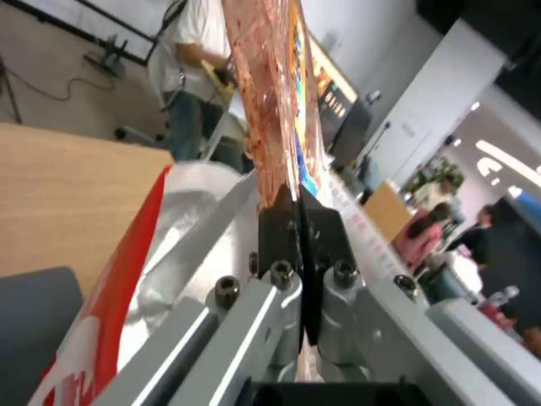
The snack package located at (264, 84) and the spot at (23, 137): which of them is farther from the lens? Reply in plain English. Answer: Comparing the spot at (23, 137) and the snack package located at (264, 84), the more distant object is the spot at (23, 137).
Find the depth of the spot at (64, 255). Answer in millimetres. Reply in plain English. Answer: Measured from the camera, the spot at (64, 255) is 427 millimeters away.
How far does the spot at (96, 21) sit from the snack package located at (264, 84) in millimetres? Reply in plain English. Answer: Measured in 3D, the distance from the snack package located at (264, 84) to the spot at (96, 21) is 3023 millimeters.
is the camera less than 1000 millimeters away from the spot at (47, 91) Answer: no
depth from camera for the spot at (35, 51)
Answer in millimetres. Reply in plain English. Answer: The spot at (35, 51) has a depth from the camera of 1944 millimeters.
